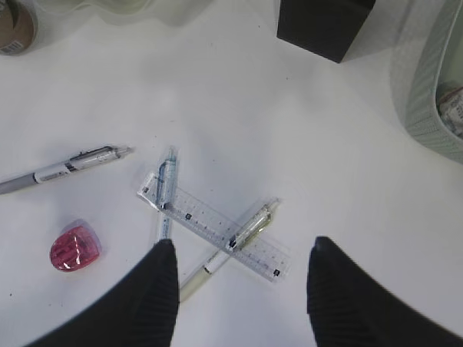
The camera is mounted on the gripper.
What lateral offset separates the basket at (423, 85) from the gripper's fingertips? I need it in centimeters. 15.6 cm to the right
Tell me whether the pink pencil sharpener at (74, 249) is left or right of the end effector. left
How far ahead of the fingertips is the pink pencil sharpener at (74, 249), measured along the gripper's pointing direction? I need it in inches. roughly 7.9 in
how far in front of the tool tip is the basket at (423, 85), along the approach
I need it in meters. roughly 0.213 m
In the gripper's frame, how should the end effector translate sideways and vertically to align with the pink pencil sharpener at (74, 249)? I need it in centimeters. 15.4 cm to the left / 14.5 cm down
